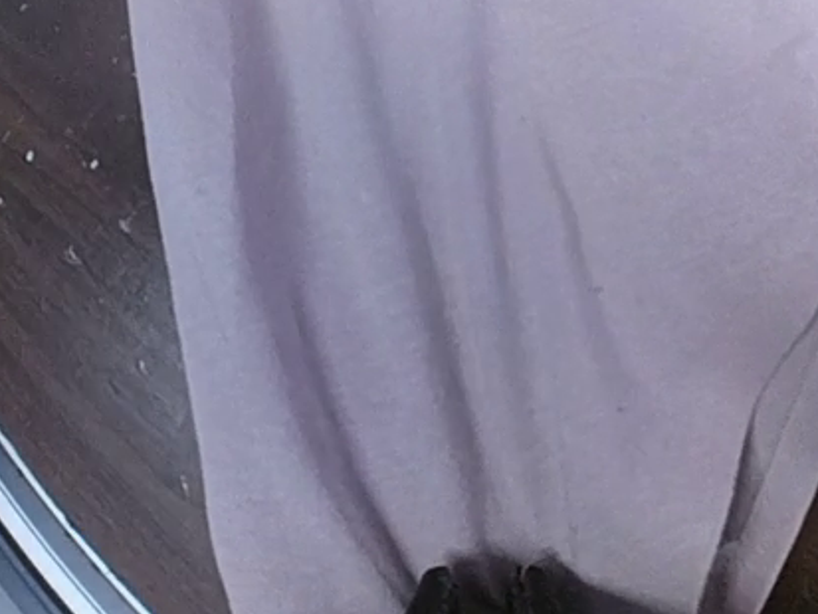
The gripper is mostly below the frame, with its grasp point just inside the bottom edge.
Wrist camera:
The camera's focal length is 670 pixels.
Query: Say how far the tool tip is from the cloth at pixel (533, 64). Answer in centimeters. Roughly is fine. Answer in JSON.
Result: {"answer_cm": 9}
